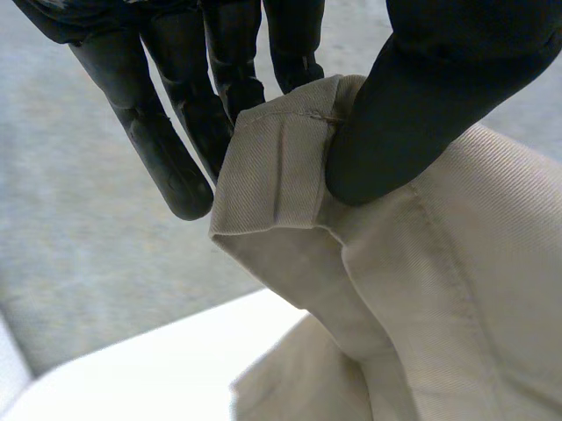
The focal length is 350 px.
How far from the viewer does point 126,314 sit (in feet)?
1.994

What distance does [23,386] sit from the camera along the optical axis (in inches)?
21.68

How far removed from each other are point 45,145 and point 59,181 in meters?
0.060

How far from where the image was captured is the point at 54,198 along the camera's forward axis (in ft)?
1.832

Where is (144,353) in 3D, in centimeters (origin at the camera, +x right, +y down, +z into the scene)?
(-21.5, 22.0, 53.5)

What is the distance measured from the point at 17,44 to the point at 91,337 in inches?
19.16

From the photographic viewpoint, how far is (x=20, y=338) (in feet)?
1.891

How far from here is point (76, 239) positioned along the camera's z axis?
57.4cm

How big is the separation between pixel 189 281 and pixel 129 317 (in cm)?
12.2

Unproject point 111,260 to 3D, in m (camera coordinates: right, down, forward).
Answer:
(-0.294, 0.082, 0.590)

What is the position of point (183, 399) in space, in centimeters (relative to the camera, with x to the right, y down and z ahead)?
(-11.2, 21.4, 39.2)

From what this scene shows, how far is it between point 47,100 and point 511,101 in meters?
0.851

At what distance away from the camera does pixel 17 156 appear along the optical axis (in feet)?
1.771

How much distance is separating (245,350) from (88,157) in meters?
0.397

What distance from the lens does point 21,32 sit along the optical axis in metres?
0.518

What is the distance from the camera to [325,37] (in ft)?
1.988

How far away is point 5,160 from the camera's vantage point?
0.538 meters

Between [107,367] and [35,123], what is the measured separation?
0.398 metres
